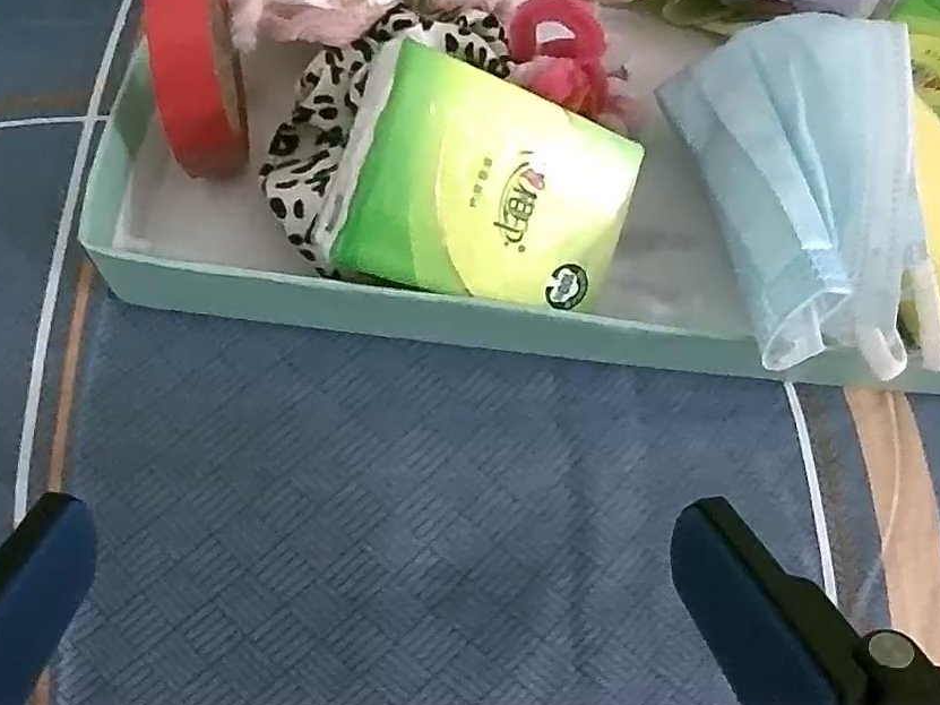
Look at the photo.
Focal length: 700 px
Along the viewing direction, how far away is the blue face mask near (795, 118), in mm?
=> 144 millimeters
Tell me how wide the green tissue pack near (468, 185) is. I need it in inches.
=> 1.8 inches
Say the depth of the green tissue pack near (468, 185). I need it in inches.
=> 5.3 inches
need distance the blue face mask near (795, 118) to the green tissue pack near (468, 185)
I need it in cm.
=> 8.7 centimeters
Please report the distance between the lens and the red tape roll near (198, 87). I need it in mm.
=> 150 millimeters
